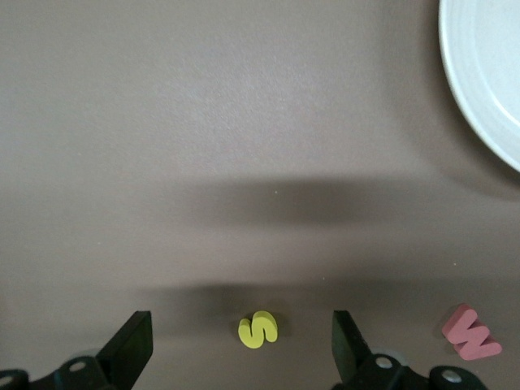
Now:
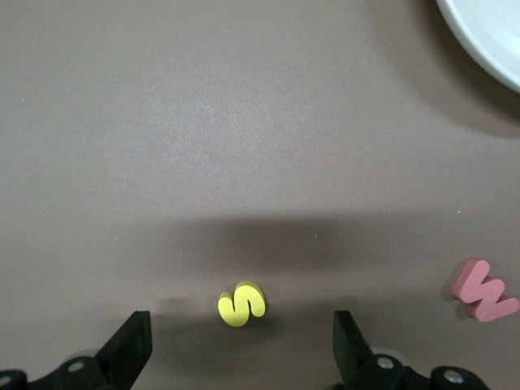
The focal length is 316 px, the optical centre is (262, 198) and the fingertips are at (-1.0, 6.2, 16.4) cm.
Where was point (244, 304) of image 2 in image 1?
[260, 331]
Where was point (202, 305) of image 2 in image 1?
[225, 328]
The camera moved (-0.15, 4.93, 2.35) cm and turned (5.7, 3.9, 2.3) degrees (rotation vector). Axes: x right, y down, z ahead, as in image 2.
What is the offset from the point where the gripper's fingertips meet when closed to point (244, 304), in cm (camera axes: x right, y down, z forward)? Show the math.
Match in image 1: (260, 331)
Lens distortion: small
With the camera's turn undone = (260, 331) rotated by (-5.7, -3.9, -2.3) degrees = (244, 371)
Parallax in y = 371 - 304 = 67 px
Pixels from centre = 371 - 198 = 173 px
Depth = (focal length * move down - pixels from centre * move ahead) / parallax = (316 * 4.93 - 173 * 2.35) / 67 = (1557.88 - 406.55) / 67 = 1151.33 / 67 = 17.2 cm
Right of the camera = (x - centre x) * depth / focal length = (244 - 262) * 17.2 / 316 = -1.0 cm
Down from the camera = (y - centre y) * depth / focal length = (304 - 198) * 17.2 / 316 = 5.8 cm
From the fingertips = (right, down, depth) - fingertips = (-1.0, 5.8, 17.2) - (-1.0, 6.2, 16.4) = (0.0, -0.4, 0.8) cm
Between the fingers? maybe
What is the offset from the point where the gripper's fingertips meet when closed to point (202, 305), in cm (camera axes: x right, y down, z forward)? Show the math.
Match in image 1: (225, 328)
Lens distortion: small
With the camera's turn undone = (225, 328) rotated by (-5.7, -3.9, -2.3) degrees = (207, 370)
Parallax in y = 370 - 305 = 65 px
Pixels from centre = 370 - 198 = 172 px
Depth = (focal length * move down - pixels from centre * move ahead) / parallax = (316 * 4.93 - 172 * 2.35) / 65 = (1557.88 - 404.2) / 65 = 1153.68 / 65 = 17.7 cm
Right of the camera = (x - centre x) * depth / focal length = (202 - 262) * 17.7 / 316 = -3.4 cm
Down from the camera = (y - centre y) * depth / focal length = (305 - 198) * 17.7 / 316 = 6.0 cm
From the fingertips = (right, down, depth) - fingertips = (-3.4, 6.0, 17.7) - (-1.0, 6.2, 16.4) = (-2.4, -0.2, 1.3) cm
Between the fingers? maybe
